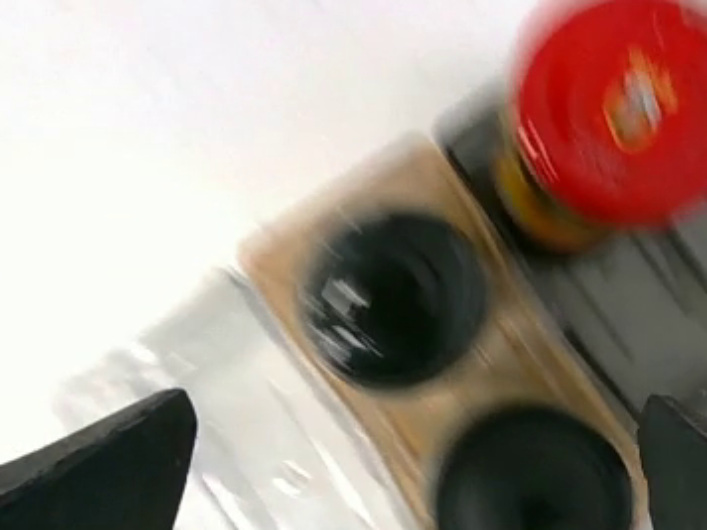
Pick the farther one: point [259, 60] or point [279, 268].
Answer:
point [259, 60]
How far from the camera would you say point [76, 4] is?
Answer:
0.363 metres
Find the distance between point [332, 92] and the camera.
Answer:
0.351 metres
